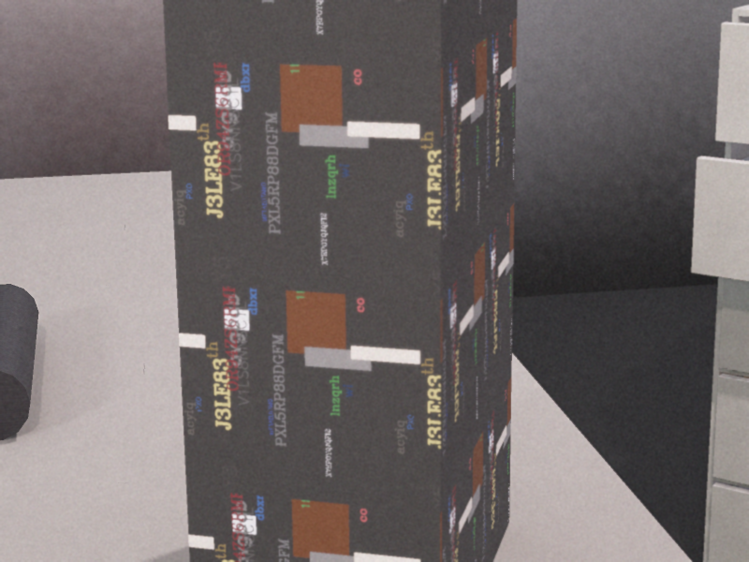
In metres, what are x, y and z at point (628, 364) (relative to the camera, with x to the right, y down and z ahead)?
(0.500, 0.165, 3.030)

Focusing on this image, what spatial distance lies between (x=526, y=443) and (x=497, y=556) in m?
0.089

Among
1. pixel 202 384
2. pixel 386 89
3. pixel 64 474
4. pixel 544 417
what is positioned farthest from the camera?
pixel 544 417

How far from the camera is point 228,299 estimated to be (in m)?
0.365

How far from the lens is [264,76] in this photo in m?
0.348

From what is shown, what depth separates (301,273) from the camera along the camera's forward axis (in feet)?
1.176

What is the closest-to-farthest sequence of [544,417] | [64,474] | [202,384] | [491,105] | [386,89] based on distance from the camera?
[386,89]
[202,384]
[491,105]
[64,474]
[544,417]

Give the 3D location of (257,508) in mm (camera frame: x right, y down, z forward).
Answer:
(-29, 56, 378)

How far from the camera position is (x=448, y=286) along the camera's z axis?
0.360 m

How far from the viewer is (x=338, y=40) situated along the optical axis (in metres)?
0.341

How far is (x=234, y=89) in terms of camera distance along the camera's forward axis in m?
0.350

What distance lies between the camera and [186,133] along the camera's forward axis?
356mm

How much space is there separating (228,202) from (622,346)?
283.9 cm

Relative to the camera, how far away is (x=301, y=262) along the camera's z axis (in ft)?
1.173

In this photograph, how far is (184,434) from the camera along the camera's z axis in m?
0.378

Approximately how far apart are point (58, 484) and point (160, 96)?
2.765 metres

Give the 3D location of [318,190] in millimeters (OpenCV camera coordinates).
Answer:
(-13, -21, 352)

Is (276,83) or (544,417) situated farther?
(544,417)

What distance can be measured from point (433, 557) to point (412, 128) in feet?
0.341

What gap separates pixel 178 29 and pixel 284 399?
0.296 feet

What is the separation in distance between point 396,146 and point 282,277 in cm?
4.2

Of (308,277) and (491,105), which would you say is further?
(491,105)

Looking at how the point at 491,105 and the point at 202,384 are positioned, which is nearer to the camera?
the point at 202,384
